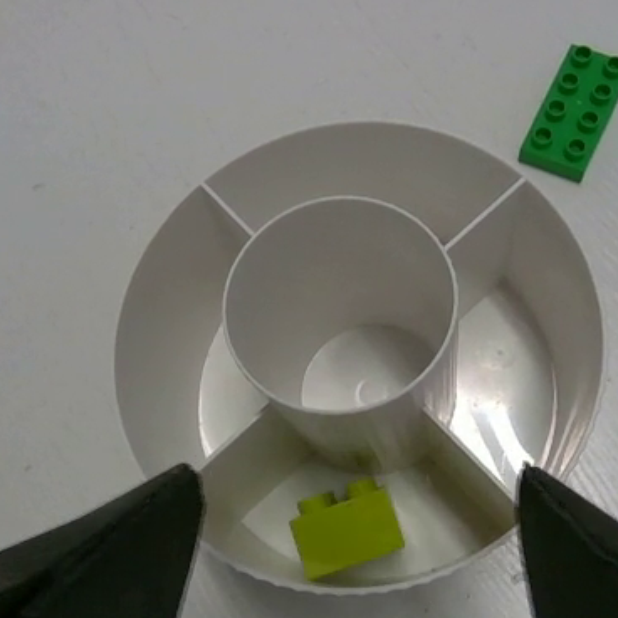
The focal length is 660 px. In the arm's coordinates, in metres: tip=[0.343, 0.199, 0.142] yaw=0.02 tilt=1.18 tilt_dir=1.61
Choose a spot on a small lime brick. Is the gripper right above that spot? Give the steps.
Small lime brick: pixel (348, 528)
Going straight down, the gripper lands at: (377, 518)
Offset right in the image ≈ -0.009 m
Offset up in the image ≈ -0.003 m
Image right, in the arm's axes = (cos(yaw), sin(yaw)) = (cos(0.02), sin(0.02)) = (1.000, 0.020)
Image up, in the arm's axes = (-sin(yaw), cos(yaw)) = (-0.020, 1.000)
Move = offset right * image right + offset up * image up = -0.009 * (1.000, 0.020) + (-0.003) * (-0.020, 1.000) = (-0.009, -0.003) m
Target = tip + move = (0.343, 0.199) + (-0.009, -0.003) = (0.334, 0.196) m
Length of the move = sqrt((-0.009)^2 + (-0.003)^2) = 0.009 m
Lined up (within 0.02 m)? 0.009 < 0.02, so yes
